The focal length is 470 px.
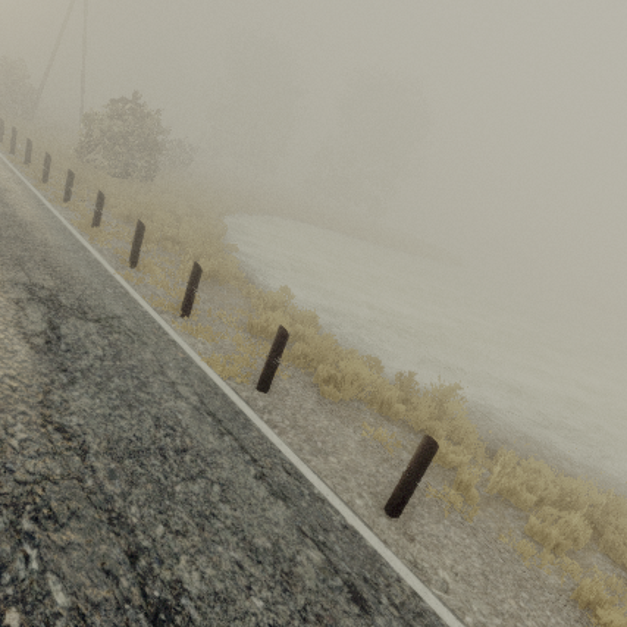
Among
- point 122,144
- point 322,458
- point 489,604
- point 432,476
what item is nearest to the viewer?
point 489,604

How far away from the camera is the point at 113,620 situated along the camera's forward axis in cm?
258

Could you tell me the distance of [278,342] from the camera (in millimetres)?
6620

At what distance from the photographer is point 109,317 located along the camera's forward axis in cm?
676

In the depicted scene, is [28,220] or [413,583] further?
[28,220]

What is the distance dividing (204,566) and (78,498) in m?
1.11

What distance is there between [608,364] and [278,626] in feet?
84.3

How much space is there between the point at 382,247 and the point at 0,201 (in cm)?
3116

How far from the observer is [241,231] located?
2223 centimetres

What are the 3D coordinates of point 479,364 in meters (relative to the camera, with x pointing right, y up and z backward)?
(4.84, -1.61, -14.72)

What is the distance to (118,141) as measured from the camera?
19508 mm

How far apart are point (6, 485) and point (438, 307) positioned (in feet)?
68.0

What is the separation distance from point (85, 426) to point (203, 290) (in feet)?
21.6

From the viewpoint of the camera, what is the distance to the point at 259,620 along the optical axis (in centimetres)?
303

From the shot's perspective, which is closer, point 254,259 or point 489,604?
point 489,604

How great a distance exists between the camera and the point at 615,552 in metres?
6.34

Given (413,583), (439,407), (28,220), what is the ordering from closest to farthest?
1. (413,583)
2. (439,407)
3. (28,220)

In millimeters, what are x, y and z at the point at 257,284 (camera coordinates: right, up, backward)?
(-1690, 814, -13779)

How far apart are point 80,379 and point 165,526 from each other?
223 centimetres

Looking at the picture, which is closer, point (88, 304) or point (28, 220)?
point (88, 304)
